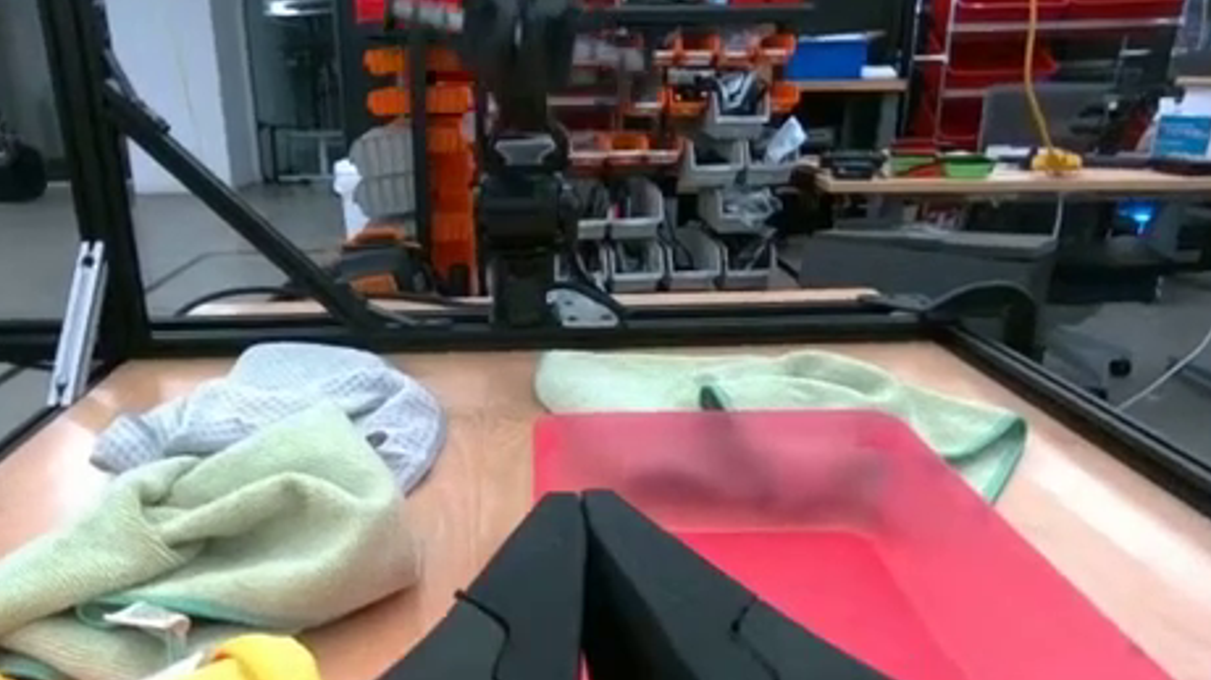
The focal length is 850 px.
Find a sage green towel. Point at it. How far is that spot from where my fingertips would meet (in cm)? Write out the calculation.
Where the fingertips would meet: pixel (575, 525), depth ≈ 10.9 cm
Sage green towel: pixel (584, 379), depth ≈ 61.8 cm
Forward = object depth − fingertip depth = 61.8 − 10.9 = 50.9 cm
Right of the fingertips ≈ 5.6 cm
Down from the fingertips ≈ -1.9 cm
Straight-line distance = √(forward² + right² + down²) = √(50.9² + 5.6² + (-1.9)²) = 51.2 cm
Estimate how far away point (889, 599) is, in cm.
39.5
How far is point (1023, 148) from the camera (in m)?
2.649
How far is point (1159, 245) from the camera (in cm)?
314.3
